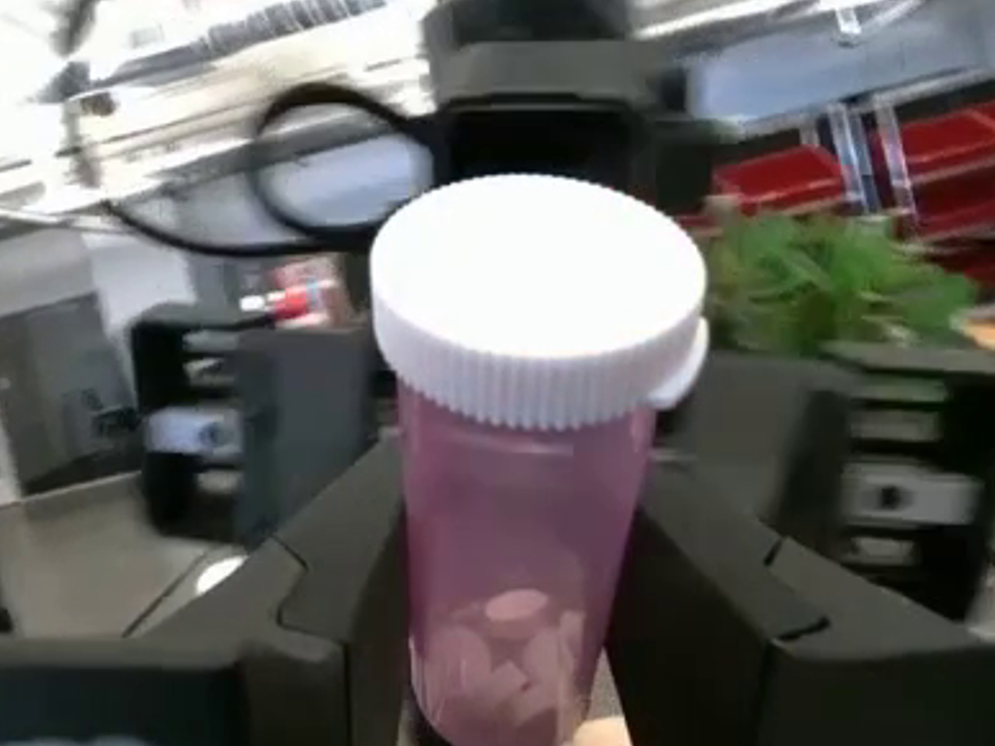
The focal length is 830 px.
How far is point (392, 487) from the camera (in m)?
0.086
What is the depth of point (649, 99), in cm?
17.7
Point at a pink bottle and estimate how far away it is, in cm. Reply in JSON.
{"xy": [543, 369], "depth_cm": 6.1}
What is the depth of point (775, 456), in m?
0.148
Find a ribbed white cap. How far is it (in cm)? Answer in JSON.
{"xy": [538, 276], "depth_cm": 6.7}
